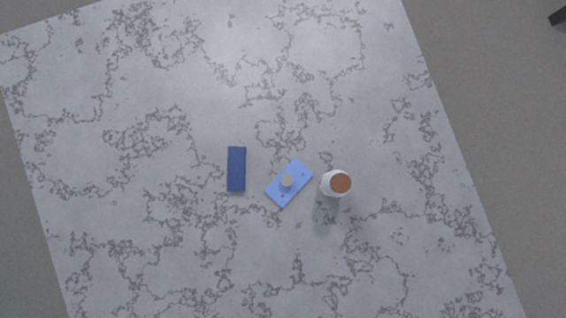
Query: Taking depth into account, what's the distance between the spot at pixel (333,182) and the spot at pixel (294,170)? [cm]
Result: 12.9
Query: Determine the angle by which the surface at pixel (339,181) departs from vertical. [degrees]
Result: 90
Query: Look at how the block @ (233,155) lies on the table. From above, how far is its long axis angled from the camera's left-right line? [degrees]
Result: 89
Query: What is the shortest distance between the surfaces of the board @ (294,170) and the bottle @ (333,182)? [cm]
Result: 1.3
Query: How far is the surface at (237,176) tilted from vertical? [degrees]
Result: 90
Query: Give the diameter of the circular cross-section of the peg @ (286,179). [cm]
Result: 2.2
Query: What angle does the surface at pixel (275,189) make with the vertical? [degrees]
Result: 90
